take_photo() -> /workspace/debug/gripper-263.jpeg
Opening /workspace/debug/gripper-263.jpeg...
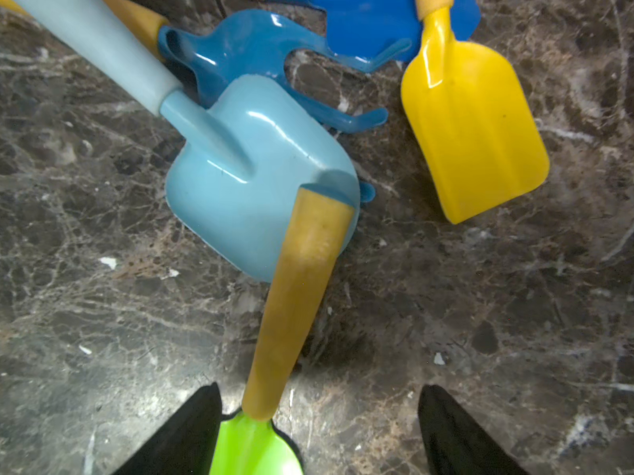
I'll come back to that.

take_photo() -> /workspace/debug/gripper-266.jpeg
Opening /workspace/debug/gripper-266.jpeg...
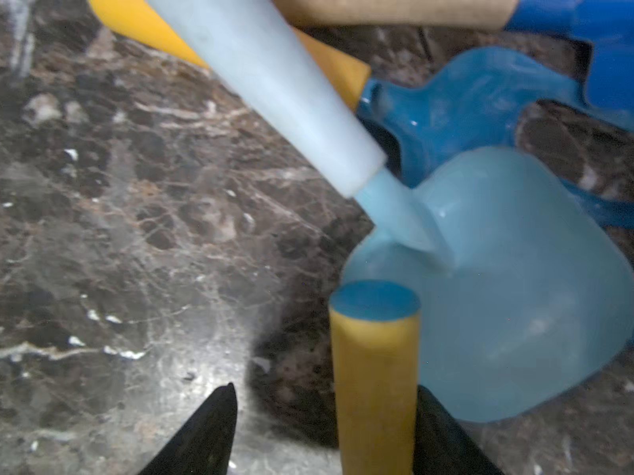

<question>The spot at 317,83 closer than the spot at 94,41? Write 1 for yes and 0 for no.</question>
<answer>1</answer>
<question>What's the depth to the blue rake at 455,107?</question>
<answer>3.7 inches</answer>
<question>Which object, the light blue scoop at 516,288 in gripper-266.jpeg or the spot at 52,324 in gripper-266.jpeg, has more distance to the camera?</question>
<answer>the spot at 52,324 in gripper-266.jpeg</answer>
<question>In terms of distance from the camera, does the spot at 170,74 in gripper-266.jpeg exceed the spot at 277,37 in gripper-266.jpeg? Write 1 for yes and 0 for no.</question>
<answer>1</answer>
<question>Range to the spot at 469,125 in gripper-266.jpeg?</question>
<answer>3.7 inches</answer>
